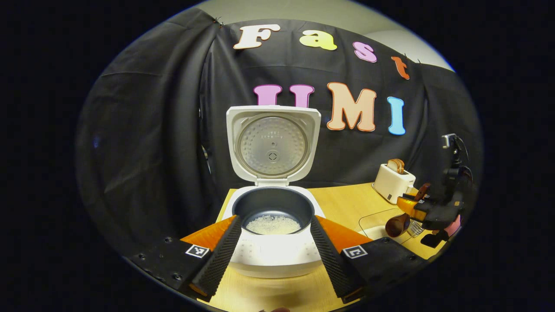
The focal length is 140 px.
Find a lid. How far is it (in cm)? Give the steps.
Position in the image: (272, 130)
Edges: (228, 145), (316, 145)
Apparent size = 316 - 228 = 88 px
Actual size ≈ 22.4 cm
Distance = focal length * actual size / apparent size = 140 * 22.4 / 88 = 35.6 cm
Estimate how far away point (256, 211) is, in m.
0.385
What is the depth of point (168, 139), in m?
0.455
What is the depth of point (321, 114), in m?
0.636
